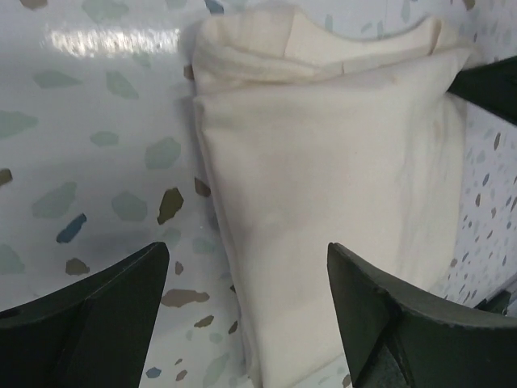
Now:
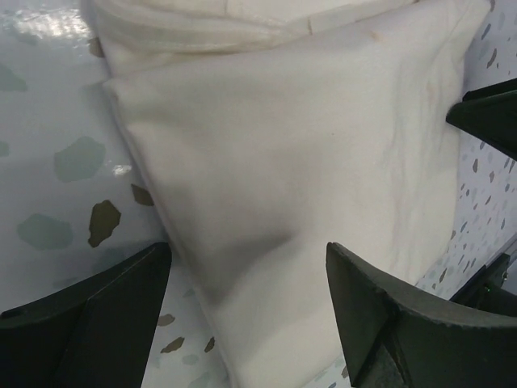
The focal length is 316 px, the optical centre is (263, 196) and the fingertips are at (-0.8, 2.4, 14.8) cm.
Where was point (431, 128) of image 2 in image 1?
[437, 160]
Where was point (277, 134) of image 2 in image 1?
[310, 150]
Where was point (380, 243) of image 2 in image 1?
[388, 252]
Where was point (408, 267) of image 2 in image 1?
[411, 279]
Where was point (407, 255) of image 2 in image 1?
[411, 269]
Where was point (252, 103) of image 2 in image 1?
[295, 124]
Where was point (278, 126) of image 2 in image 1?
[311, 144]
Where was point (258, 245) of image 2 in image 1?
[285, 239]
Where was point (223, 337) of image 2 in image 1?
[249, 315]
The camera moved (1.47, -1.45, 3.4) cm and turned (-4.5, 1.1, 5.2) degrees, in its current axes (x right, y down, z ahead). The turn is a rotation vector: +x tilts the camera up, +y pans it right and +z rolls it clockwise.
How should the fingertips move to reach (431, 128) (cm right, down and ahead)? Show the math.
In image 1: (437, 160)
Lens distortion: small
Corrected for the turn = (437, 160) rotated by (4.5, -1.1, -5.2) degrees = (426, 120)
Disparity in y = 120 − 128 = -8 px, too small to triangulate
Depth by eye ≈ 22.6 cm
Right of the camera ≈ 12.2 cm
Down from the camera ≈ -4.9 cm
From the fingertips = (right, down, depth) − fingertips = (12.2, -4.9, 22.6) − (-0.8, 2.4, 14.8) = (13.0, -7.3, 7.8) cm
Is that point where the fingertips would close? no
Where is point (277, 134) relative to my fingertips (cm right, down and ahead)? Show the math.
In image 1: (310, 150)
Lens distortion: small
Corrected for the turn = (310, 150) rotated by (4.5, -1.1, -5.2) degrees = (299, 121)
Disparity in x = 299 − 277 = 22 px
Pixels from centre = 299 − 263 = 36 px
Depth = (focal length × move right − pixels from centre × move ahead) ÷ disparity = (316 × 1.47 − 36 × 3.4) ÷ 22 = (464.52 − 122.4) ÷ 22 = 342.12 ÷ 22 = 15.6 cm
Right of the camera = (x − centre x) × depth ÷ focal length = (277 − 263) × 15.6 ÷ 316 = 0.7 cm
Down from the camera = (y − centre y) × depth ÷ focal length = (134 − 196) × 15.6 ÷ 316 = -3.1 cm
From the fingertips = (right, down, depth) − fingertips = (0.7, -3.1, 15.6) − (-0.8, 2.4, 14.8) = (1.5, -5.5, 0.8) cm
Is that point where the fingertips would close? no
